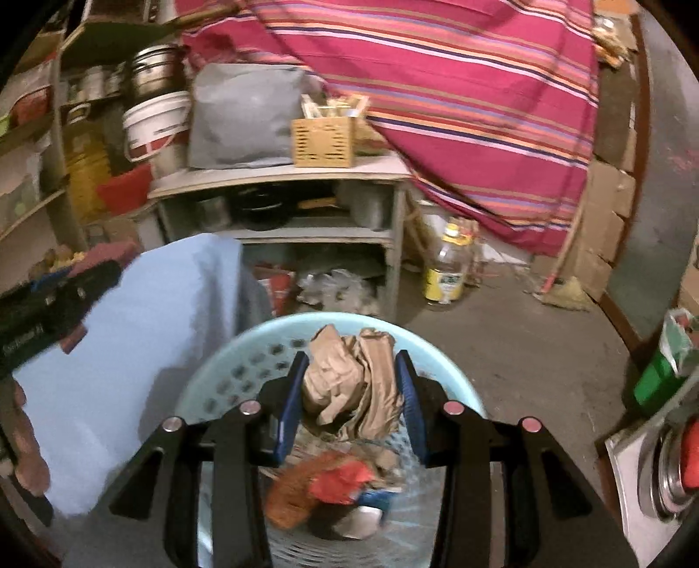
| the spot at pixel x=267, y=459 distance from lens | 6 cm. |
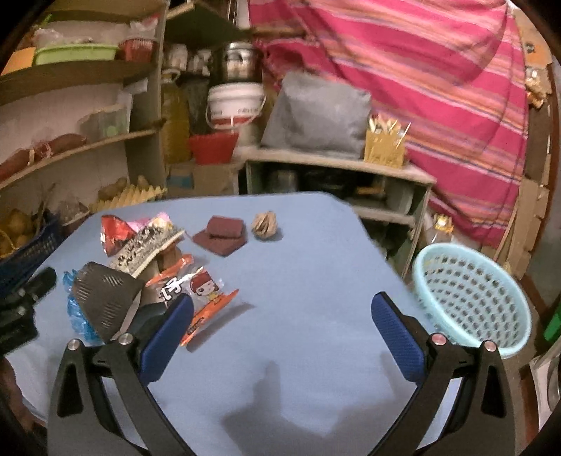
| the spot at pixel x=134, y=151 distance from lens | 79 cm. |
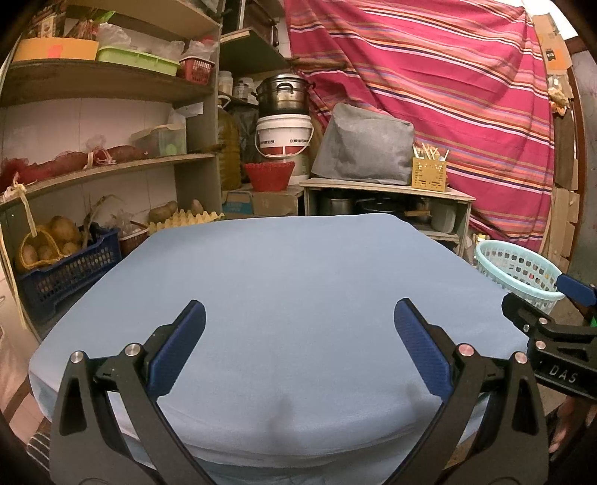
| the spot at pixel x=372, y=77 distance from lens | 101 cm. |
